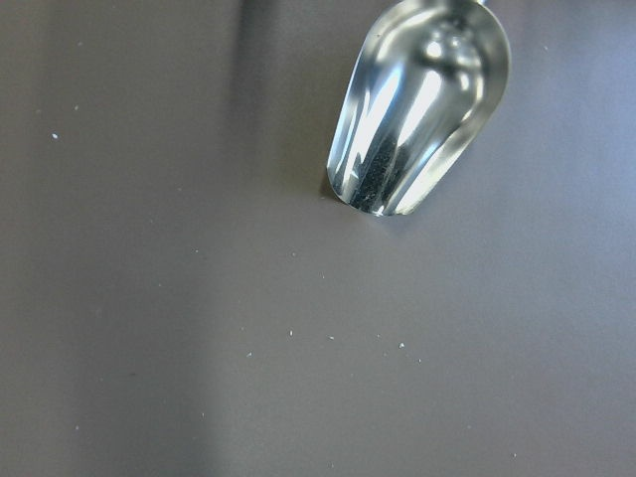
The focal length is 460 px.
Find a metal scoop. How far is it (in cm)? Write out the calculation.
Pixel: (418, 109)
Edges: (351, 77), (480, 129)
Apparent span = sqrt((480 - 351)^2 + (129 - 77)^2) = 139 px
Physical span ≈ 9.3 cm
Distance = focal length * physical span / apparent span = 460 * 9.3 / 139 = 30.8 cm
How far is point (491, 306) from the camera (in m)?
0.34
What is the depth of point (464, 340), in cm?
34.0
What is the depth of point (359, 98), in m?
0.30
